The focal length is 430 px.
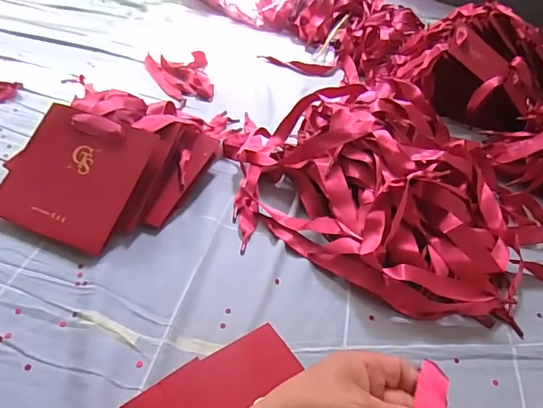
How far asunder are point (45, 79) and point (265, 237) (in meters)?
0.488

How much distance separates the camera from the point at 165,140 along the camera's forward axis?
0.504 m

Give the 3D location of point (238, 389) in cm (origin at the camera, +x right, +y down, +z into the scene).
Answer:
(-2.6, 15.1, 34.5)

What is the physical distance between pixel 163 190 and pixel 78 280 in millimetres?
131

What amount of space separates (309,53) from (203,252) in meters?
0.583

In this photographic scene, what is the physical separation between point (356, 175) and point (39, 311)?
1.133 ft

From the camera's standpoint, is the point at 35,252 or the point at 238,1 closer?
the point at 35,252

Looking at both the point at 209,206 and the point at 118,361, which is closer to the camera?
the point at 118,361

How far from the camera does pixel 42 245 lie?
46.6cm

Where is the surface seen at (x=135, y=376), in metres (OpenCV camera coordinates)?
(-0.112, 0.145, 0.364)

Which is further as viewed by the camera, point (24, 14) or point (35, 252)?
point (24, 14)

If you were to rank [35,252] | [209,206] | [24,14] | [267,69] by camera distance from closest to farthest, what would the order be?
1. [35,252]
2. [209,206]
3. [267,69]
4. [24,14]

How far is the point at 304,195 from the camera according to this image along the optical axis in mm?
531

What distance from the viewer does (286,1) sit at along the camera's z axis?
3.181 ft

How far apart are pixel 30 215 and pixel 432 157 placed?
44.6 centimetres

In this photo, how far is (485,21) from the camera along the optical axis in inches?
33.62

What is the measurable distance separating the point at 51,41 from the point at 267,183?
55.4cm

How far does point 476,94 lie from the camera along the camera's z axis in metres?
0.692

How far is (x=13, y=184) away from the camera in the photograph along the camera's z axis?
0.496 meters

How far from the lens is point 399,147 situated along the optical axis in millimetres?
497

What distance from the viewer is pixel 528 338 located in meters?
0.406

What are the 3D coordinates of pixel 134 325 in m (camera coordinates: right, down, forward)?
(-0.122, 0.111, 0.398)

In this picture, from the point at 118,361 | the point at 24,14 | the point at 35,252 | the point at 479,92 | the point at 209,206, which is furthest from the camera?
the point at 24,14
